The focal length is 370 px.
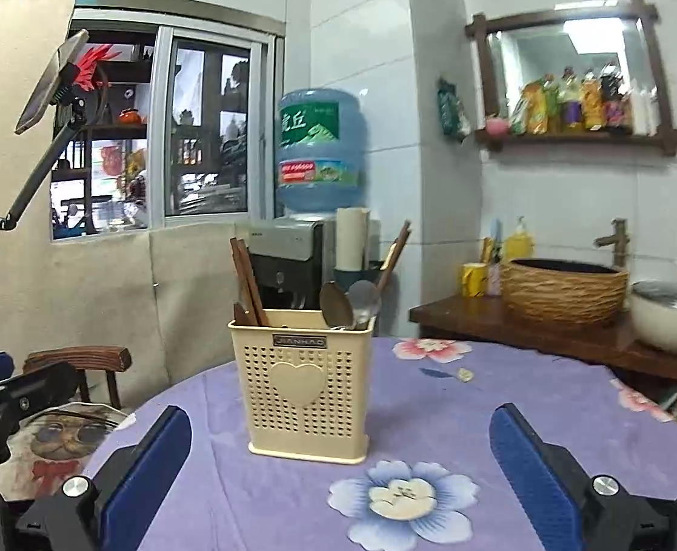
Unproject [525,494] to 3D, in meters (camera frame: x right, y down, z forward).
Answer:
(0.051, 0.058, 0.078)

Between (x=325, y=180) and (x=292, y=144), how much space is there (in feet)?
0.497

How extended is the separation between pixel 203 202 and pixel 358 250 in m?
0.578

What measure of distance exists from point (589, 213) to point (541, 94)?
42.5 centimetres

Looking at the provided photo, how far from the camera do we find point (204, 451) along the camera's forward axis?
378 millimetres

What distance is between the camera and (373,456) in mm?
379

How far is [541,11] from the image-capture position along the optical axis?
0.947 meters

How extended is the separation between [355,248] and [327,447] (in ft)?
2.236

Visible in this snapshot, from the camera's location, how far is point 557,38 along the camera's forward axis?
96.6 cm

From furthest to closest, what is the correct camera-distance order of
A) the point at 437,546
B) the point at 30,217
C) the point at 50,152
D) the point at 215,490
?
the point at 30,217
the point at 50,152
the point at 215,490
the point at 437,546

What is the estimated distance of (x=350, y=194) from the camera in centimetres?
114.0

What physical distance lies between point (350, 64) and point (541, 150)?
740 mm

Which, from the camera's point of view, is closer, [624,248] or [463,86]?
[624,248]

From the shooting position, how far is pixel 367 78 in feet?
3.746

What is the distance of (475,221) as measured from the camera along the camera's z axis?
1.306 m

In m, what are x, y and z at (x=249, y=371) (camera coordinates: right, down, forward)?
(-0.091, 0.097, 0.364)

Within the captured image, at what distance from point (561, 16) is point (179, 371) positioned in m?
1.794

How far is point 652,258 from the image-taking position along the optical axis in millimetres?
876

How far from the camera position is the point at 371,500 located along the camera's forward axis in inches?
11.97

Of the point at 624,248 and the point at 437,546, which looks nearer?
the point at 437,546

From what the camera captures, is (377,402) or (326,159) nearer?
(377,402)

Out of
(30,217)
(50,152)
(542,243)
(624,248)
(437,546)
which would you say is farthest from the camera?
(542,243)

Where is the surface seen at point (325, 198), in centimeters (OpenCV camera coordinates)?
(-3.8, -23.0, 110.4)
